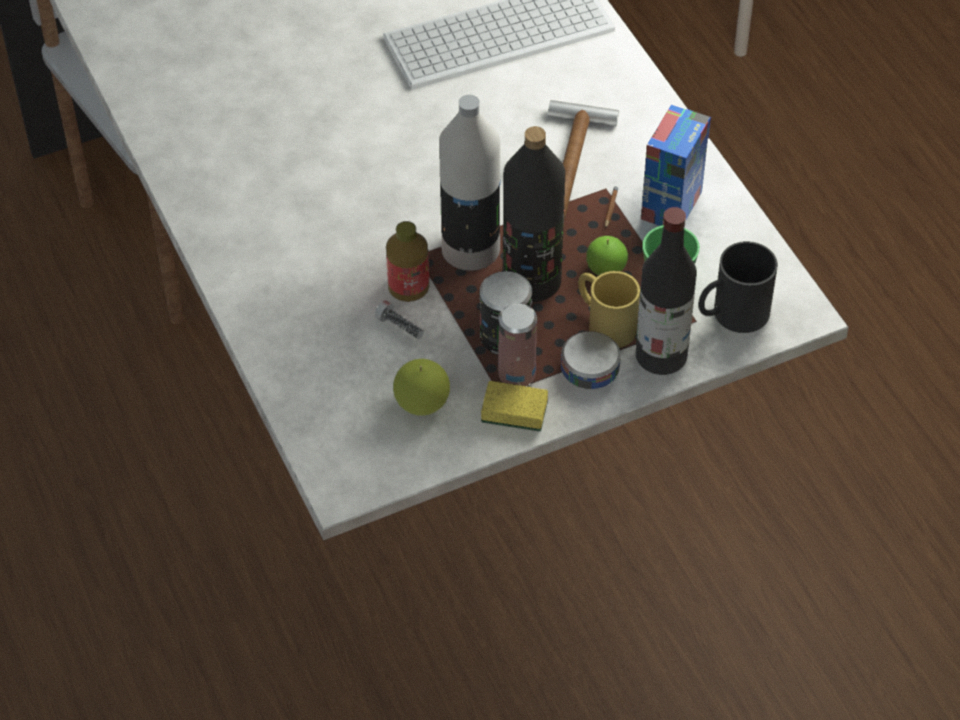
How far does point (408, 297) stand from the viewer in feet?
10.673

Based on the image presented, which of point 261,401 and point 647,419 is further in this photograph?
point 647,419

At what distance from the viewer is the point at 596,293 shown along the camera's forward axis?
318.8cm

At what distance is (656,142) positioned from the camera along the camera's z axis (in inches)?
127.24

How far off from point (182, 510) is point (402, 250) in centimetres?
113.3

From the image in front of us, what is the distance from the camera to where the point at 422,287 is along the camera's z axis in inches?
127.88

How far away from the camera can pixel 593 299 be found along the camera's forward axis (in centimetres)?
314.8

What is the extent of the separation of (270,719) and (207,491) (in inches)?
19.96

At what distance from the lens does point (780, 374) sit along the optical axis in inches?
170.17

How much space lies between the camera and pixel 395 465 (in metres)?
3.078

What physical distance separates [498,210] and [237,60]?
1.984 feet

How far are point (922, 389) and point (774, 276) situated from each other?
4.073ft

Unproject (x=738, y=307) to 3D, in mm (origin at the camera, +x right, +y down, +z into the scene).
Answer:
(373, -76, 3178)

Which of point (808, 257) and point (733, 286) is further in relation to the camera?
point (808, 257)

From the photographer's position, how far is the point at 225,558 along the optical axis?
406.4 cm

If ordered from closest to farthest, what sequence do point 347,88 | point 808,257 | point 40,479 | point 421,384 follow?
point 421,384
point 347,88
point 40,479
point 808,257

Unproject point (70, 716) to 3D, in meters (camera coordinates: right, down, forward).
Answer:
(-0.718, 0.625, 3.862)
